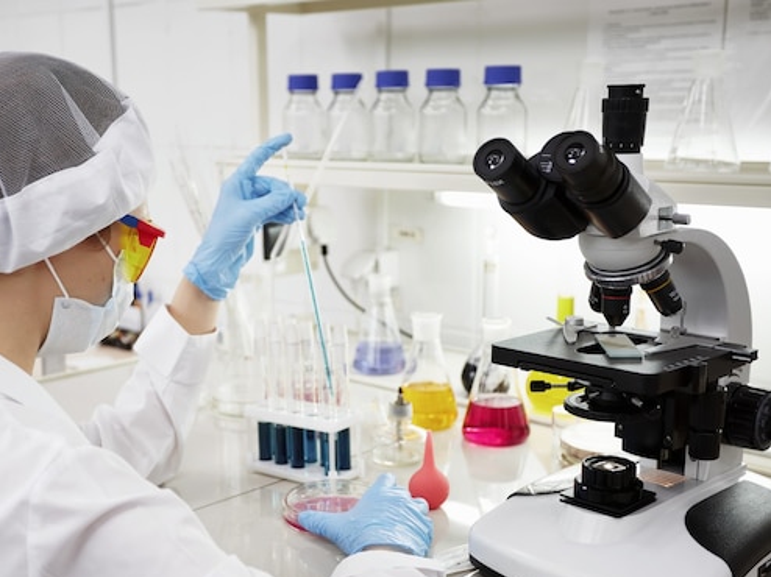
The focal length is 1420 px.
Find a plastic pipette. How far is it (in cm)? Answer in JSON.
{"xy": [308, 278], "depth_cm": 122.0}
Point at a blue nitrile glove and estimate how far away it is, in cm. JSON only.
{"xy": [242, 220], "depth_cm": 124.7}
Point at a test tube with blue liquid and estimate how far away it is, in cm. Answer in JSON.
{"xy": [303, 404], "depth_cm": 123.9}
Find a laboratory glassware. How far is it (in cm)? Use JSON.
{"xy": [493, 401], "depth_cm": 131.1}
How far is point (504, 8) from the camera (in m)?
1.45
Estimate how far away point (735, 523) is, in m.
1.02
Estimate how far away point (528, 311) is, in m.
1.50
